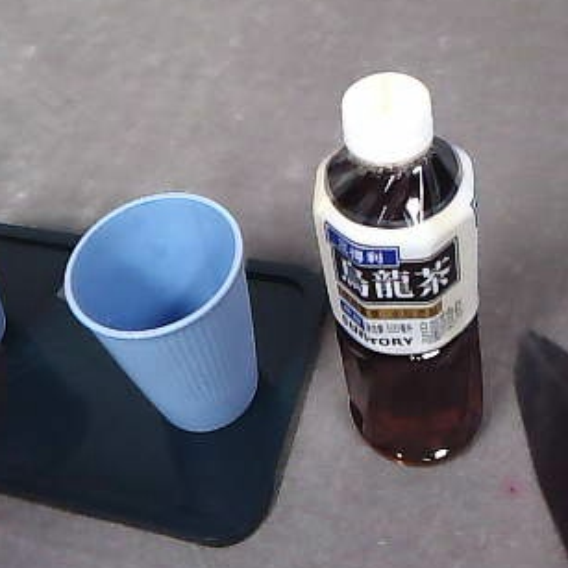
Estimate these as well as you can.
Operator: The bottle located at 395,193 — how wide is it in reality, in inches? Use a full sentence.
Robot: A grasp on the bottle located at 395,193 requires a jaw opening of about 2.2 in.
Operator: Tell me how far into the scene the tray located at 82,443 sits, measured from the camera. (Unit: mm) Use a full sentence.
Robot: The camera is separated from the tray located at 82,443 by 433 mm.
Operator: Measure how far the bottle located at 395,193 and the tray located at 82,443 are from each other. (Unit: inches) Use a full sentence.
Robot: Between the bottle located at 395,193 and the tray located at 82,443, the distance is 9.5 in.
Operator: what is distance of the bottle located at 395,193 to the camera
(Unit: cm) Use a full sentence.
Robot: Looking through the camera, the bottle located at 395,193 is about 28.7 cm away.
